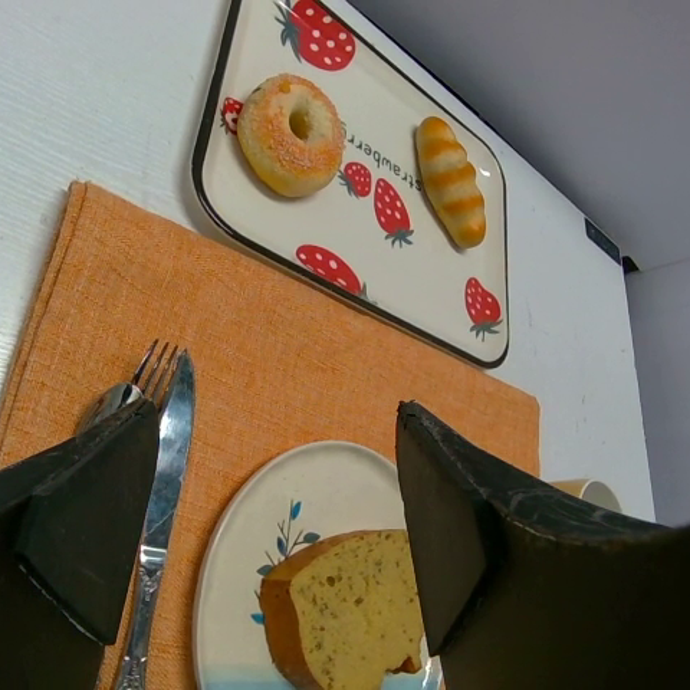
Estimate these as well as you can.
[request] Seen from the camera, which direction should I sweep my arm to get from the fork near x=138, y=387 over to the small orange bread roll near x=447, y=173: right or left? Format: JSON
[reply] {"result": "right"}
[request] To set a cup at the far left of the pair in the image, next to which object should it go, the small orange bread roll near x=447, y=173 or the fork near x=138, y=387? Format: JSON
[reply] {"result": "the fork"}
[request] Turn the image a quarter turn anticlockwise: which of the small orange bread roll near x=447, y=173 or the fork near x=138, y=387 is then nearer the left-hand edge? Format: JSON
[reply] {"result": "the small orange bread roll"}
